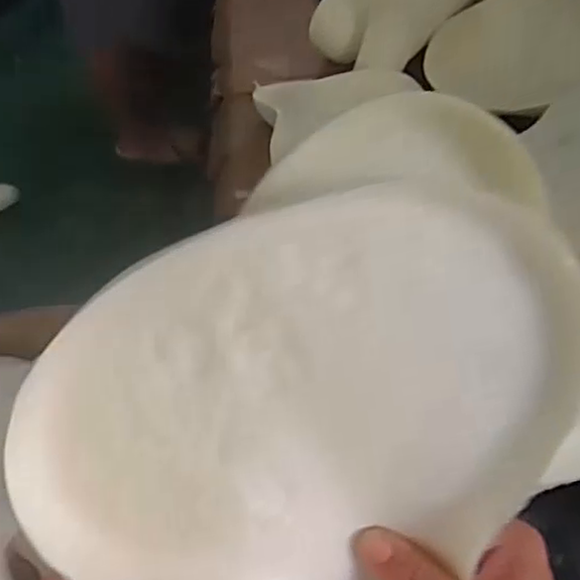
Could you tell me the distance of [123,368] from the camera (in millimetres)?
295

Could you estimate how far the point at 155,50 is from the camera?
1.41m

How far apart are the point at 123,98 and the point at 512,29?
813 mm

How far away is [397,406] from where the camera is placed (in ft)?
1.00

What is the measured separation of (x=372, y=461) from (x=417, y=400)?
0.04m

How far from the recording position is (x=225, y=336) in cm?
30.2

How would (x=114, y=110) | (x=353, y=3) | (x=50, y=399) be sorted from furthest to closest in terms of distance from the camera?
(x=114, y=110) > (x=353, y=3) > (x=50, y=399)

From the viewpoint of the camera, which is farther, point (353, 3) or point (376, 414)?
point (353, 3)

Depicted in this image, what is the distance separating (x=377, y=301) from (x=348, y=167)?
0.202 feet

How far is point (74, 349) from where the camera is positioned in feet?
0.94

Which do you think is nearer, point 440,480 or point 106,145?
point 440,480

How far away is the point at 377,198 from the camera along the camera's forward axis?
0.29m

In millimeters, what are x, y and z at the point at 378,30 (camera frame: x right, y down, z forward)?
(121, -358, 941)

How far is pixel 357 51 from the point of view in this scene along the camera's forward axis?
0.96 meters

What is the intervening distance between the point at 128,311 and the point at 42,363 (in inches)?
1.67

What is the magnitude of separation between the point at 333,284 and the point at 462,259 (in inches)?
2.16

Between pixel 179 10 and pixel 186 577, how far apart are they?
1.31 m

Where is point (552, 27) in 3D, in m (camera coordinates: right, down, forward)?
(0.356, -0.357, 0.943)

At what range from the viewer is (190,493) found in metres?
0.30

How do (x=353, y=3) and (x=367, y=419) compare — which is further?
(x=353, y=3)

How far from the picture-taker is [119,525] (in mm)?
299

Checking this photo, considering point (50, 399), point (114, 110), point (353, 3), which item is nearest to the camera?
point (50, 399)

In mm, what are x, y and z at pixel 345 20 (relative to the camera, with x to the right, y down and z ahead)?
(76, -375, 945)
